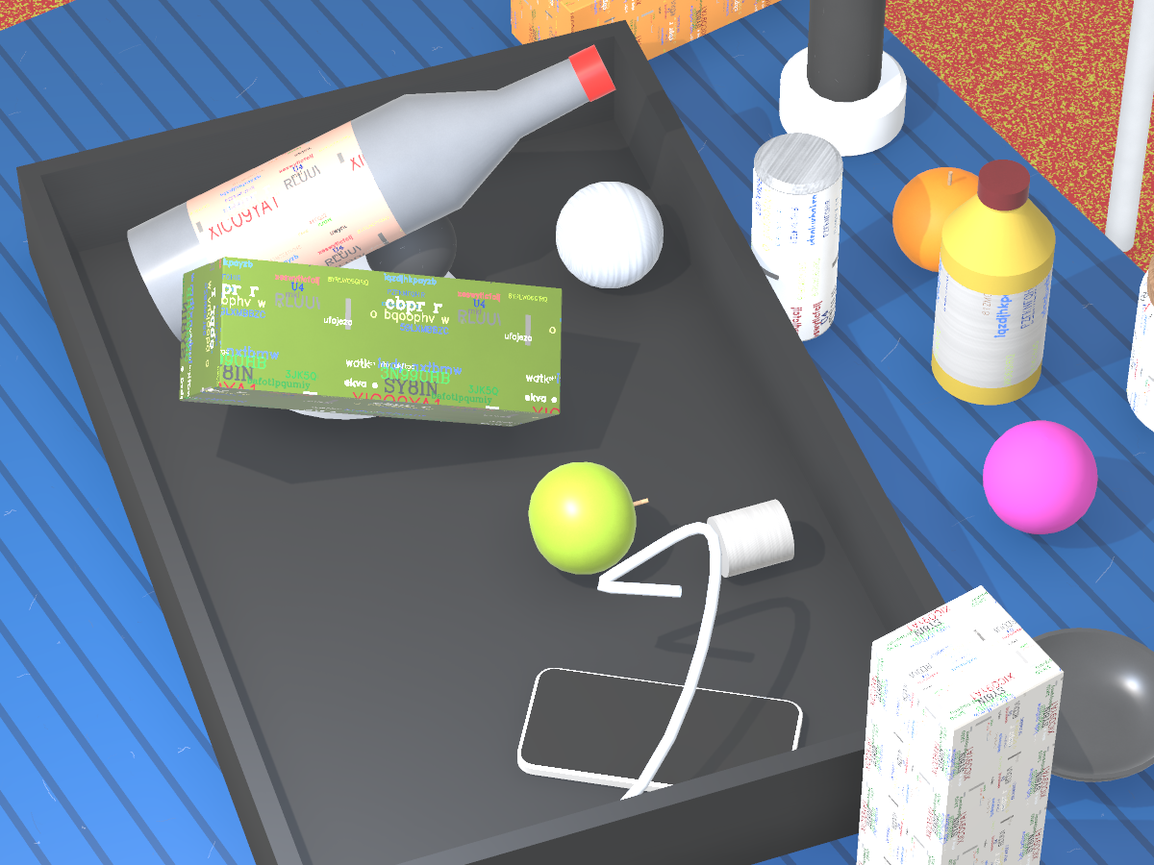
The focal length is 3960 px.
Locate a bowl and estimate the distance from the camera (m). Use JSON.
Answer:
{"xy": [1102, 704], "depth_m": 2.238}

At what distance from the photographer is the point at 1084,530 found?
2.333 meters

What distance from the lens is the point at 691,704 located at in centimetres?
223.2

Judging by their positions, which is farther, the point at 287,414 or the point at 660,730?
the point at 287,414

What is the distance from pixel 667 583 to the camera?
230.4cm

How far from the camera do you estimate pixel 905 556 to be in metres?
2.221

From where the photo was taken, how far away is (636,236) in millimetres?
2424

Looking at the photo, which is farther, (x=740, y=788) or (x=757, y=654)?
(x=757, y=654)

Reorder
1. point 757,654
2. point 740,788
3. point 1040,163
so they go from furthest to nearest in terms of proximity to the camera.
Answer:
point 1040,163, point 757,654, point 740,788

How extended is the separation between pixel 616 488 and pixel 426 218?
0.215m

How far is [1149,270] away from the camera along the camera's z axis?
2.328 meters

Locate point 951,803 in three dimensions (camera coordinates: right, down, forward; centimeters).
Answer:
(19.2, 19.0, 202.6)

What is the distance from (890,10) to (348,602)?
183.7 centimetres

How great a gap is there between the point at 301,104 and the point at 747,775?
23.39 inches

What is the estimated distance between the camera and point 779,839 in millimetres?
2161

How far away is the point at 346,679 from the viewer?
88.87 inches

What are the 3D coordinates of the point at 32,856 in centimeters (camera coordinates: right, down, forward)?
(-30.0, 23.3, 217.8)

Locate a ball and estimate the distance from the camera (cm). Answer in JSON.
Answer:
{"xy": [1040, 477], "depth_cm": 228.3}

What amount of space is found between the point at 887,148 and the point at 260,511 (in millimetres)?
499
